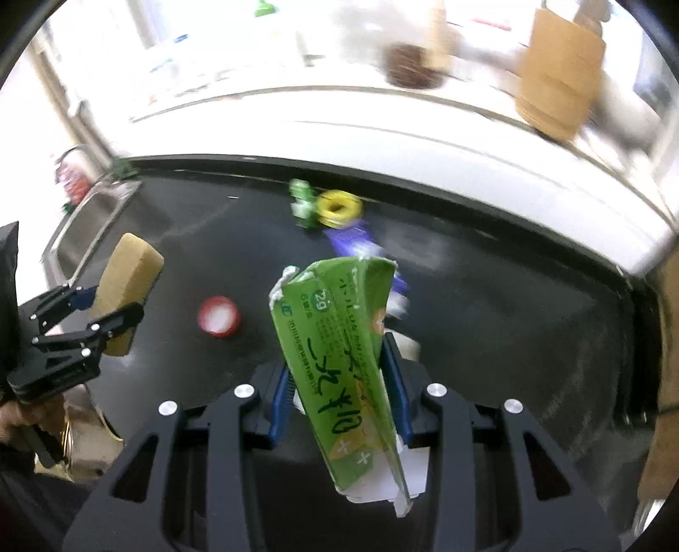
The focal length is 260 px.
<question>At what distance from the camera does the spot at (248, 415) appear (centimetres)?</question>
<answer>approximately 7.2 centimetres</answer>
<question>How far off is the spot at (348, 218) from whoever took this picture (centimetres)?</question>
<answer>approximately 34.7 centimetres</answer>
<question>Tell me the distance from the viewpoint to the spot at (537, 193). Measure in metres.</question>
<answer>approximately 0.260 metres</answer>
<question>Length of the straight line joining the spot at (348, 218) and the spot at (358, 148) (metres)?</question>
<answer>approximately 0.107 metres</answer>
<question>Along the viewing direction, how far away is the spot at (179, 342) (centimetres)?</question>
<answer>approximately 30.6 centimetres</answer>
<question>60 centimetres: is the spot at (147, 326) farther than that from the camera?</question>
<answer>no</answer>
